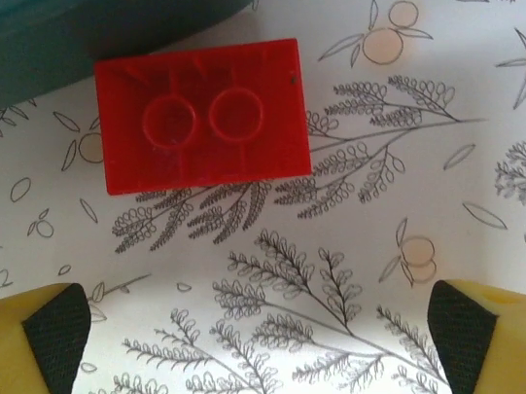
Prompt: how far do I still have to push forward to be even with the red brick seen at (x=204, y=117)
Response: 0.016m

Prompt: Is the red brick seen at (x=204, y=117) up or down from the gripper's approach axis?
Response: up

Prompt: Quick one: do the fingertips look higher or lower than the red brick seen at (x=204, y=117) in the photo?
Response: lower

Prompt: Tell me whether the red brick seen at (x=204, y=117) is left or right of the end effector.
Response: left

